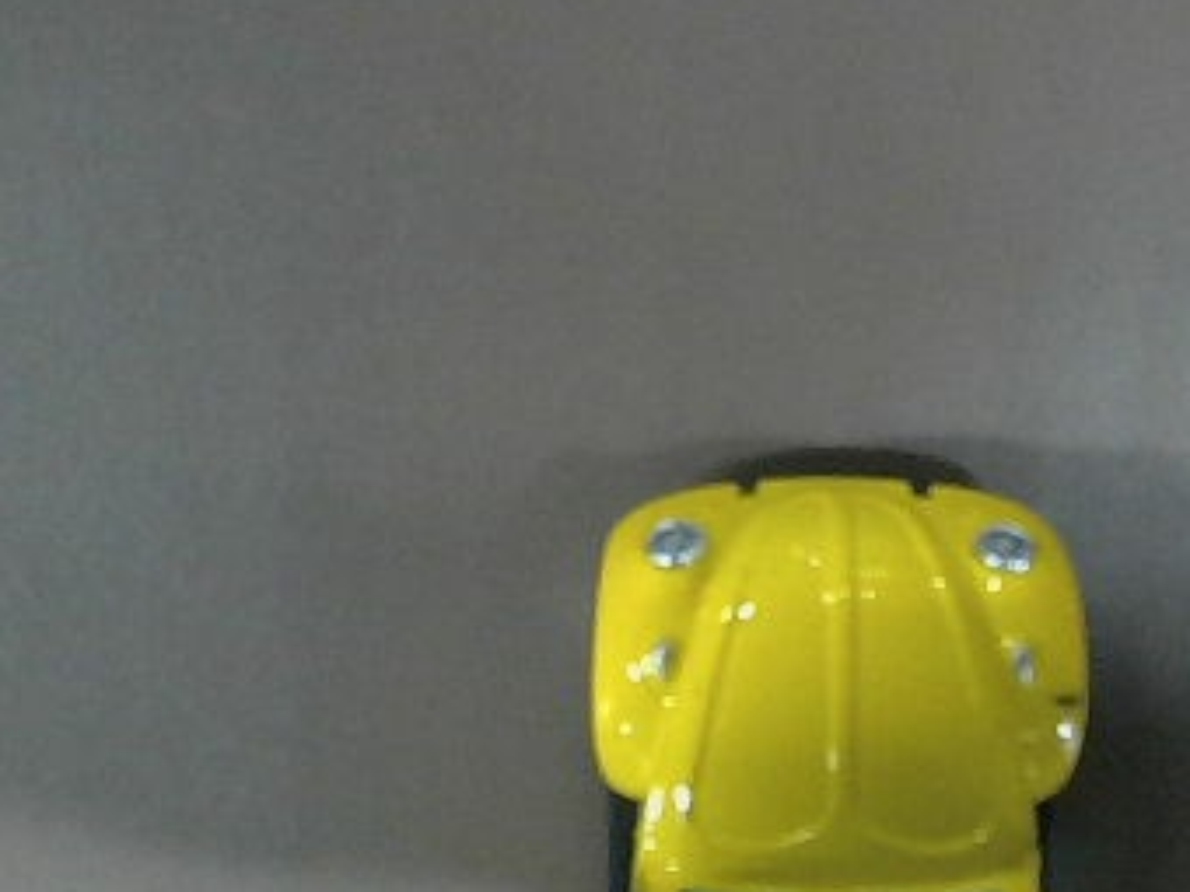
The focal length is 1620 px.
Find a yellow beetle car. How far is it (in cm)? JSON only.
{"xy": [841, 645], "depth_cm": 14.9}
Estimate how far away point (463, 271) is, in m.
0.175
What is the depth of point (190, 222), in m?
0.173
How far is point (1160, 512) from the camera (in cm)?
18.0
